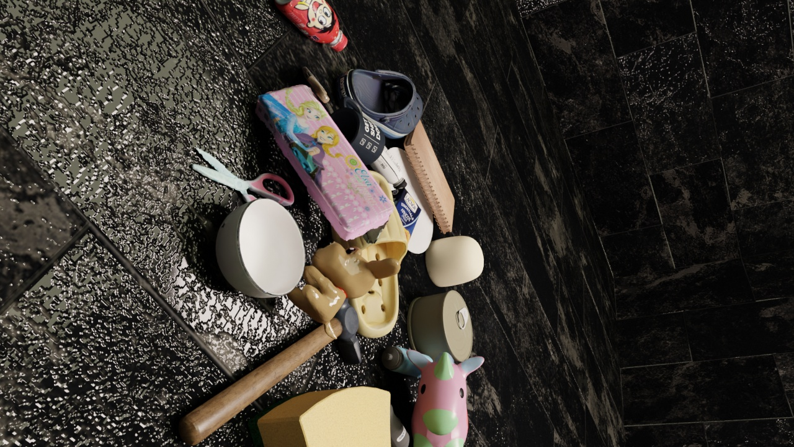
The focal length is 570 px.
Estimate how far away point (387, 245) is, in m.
0.818
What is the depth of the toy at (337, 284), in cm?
71.5
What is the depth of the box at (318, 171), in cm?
77.4
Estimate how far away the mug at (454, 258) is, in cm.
116.0
